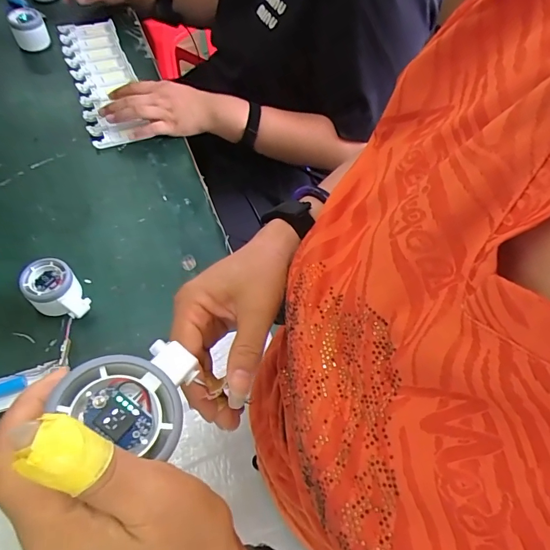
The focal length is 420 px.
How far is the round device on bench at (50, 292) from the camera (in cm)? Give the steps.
Edge pixels: (40, 258), (78, 319)
True size ≈ 8.9 cm
Apparent size = √((78 - 40)² + (319 - 258)²) = 72 px
Distance = focal length × true size / apparent size = 420 × 8.9 / 72 = 51.9 cm
